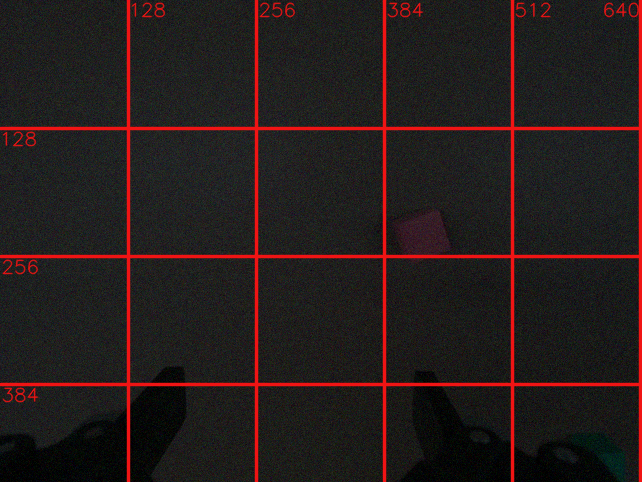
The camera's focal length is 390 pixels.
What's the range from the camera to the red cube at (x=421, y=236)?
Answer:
53.3 cm.
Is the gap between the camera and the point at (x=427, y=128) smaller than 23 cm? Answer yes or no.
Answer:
No.
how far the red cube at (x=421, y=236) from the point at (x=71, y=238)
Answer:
54.0 cm.
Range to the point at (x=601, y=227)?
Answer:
58.2 cm.
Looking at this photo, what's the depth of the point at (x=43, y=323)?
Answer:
63.3 cm.
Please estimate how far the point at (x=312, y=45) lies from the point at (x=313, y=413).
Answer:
57.1 cm.
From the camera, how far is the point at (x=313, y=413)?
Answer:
64.0 cm.
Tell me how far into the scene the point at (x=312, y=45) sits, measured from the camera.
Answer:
55.9 cm.
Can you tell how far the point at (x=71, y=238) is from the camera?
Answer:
61.1 cm.
